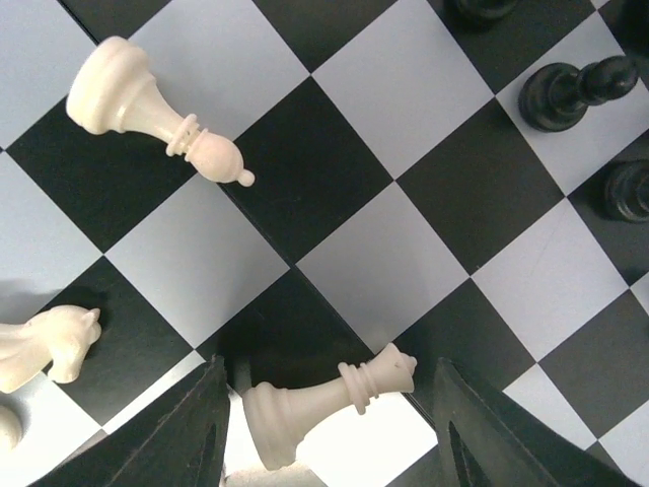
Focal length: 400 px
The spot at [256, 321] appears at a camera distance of 98mm.
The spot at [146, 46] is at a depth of 88mm.
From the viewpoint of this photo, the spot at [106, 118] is 76mm away.
